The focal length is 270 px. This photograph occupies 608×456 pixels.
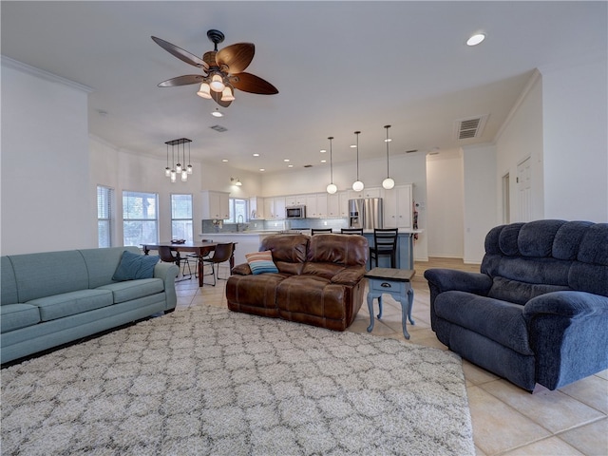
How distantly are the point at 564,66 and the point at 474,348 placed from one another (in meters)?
3.56

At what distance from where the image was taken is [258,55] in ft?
9.73

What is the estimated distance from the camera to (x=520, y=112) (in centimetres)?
434

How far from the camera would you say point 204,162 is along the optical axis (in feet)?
25.6

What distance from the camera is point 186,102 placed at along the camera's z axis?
4090 millimetres

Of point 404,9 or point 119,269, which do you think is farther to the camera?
point 119,269

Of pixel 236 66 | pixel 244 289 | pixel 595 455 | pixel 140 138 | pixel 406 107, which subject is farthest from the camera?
pixel 140 138

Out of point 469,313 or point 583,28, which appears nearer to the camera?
point 469,313

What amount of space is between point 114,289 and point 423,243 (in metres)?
7.06

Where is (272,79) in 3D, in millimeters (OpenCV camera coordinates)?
(-407, -1899, 3473)

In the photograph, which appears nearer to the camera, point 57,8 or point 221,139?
point 57,8

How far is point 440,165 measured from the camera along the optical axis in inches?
330

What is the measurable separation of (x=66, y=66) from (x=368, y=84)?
3.67 meters

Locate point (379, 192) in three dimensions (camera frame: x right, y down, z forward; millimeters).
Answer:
(2152, -1015, 7746)

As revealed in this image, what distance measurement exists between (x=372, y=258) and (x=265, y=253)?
2.46 meters

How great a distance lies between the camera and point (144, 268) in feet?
11.6

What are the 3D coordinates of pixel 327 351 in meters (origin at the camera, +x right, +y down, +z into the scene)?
(0.21, 1.12, 2.48)

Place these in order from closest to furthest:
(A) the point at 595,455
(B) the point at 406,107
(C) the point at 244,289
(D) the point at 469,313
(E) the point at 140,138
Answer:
(A) the point at 595,455 → (D) the point at 469,313 → (C) the point at 244,289 → (B) the point at 406,107 → (E) the point at 140,138

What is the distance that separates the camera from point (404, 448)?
1396 mm

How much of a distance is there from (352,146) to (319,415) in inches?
236

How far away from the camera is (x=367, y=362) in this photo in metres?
2.28

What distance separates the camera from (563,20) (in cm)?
254

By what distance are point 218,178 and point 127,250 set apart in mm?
4858
